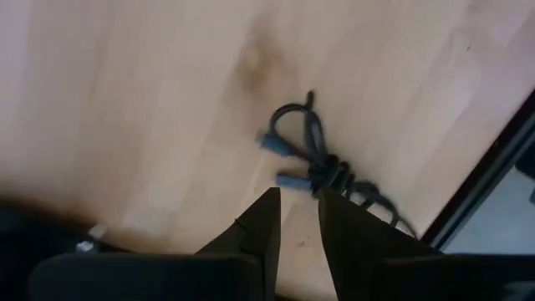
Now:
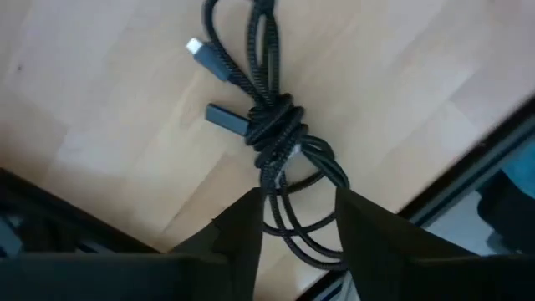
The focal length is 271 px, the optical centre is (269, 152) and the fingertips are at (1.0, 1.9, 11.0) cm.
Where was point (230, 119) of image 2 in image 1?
[295, 182]
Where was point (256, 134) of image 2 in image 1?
[317, 189]
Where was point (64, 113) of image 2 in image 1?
[174, 204]
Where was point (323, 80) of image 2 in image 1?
[357, 135]
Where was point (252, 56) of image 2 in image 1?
[303, 137]
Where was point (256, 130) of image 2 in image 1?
[317, 186]
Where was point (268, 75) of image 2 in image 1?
[316, 145]
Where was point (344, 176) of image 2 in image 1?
[391, 201]
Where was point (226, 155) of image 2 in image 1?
[295, 205]
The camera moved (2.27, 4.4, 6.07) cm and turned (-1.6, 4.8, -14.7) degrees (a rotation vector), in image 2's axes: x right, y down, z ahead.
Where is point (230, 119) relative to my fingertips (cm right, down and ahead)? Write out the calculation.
In image 1: (295, 182)
Lens distortion: small
Corrected for the turn = (295, 182) rotated by (1.6, -4.8, 14.7) degrees = (265, 177)
Shift in y = 177 - 119 = 58 px
Pixels from centre = 177 - 152 = 25 px
Depth = (focal length * move down - pixels from centre * move ahead) / shift = (271 * 4.4 - 25 * 6.07) / 58 = (1192.4 - 151.75) / 58 = 1040.65 / 58 = 17.9 cm
Right of the camera = (x - centre x) * depth / focal length = (230 - 269) * 17.9 / 271 = -2.6 cm
Down from the camera = (y - centre y) * depth / focal length = (119 - 152) * 17.9 / 271 = -2.2 cm
From the fingertips = (right, down, depth) - fingertips = (-2.6, -2.2, 17.9) - (1.0, 1.9, 11.0) = (-3.6, -4.1, 6.9) cm
Between the fingers? no
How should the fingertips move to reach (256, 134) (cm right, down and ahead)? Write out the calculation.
In image 1: (317, 189)
Lens distortion: small
Corrected for the turn = (317, 189) rotated by (1.6, -4.8, 14.7) degrees = (284, 189)
Shift in y = 189 - 134 = 55 px
Pixels from centre = 189 - 152 = 37 px
Depth = (focal length * move down - pixels from centre * move ahead) / shift = (271 * 4.4 - 37 * 6.07) / 55 = (1192.4 - 224.59) / 55 = 967.81 / 55 = 17.6 cm
Right of the camera = (x - centre x) * depth / focal length = (256 - 269) * 17.6 / 271 = -0.8 cm
Down from the camera = (y - centre y) * depth / focal length = (134 - 152) * 17.6 / 271 = -1.2 cm
From the fingertips = (right, down, depth) - fingertips = (-0.8, -1.2, 17.6) - (1.0, 1.9, 11.0) = (-1.8, -3.1, 6.6) cm
Between the fingers? no
